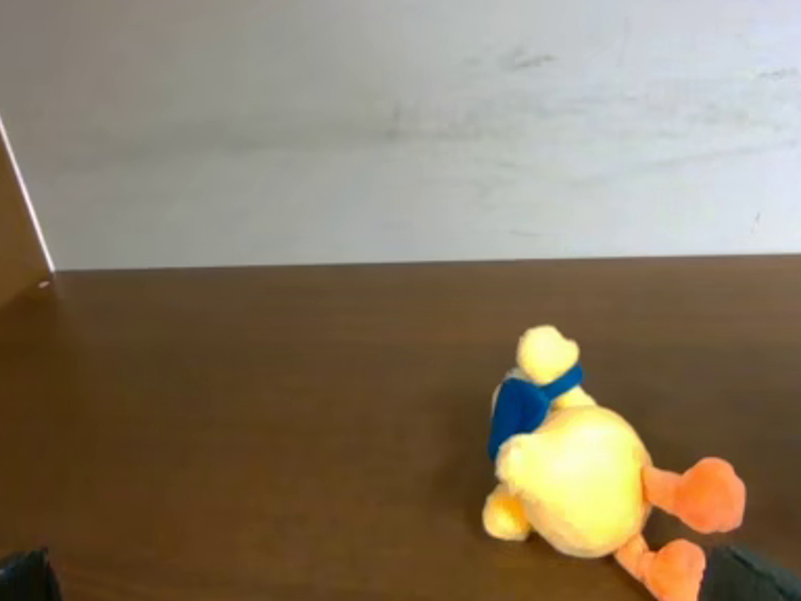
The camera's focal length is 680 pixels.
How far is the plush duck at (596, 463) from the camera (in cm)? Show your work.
Real size ~ 12.1 cm
Edges: (494, 418), (736, 526)
Size in the image = sqrt((736 - 494)**2 + (526 - 418)**2) = 265 px
Distance from the camera = focal length * real size / size in the image = 680 * 12.1 / 265 = 31.0 cm
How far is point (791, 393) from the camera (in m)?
0.404
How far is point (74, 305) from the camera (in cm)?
65.9
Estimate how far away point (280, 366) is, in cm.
50.8
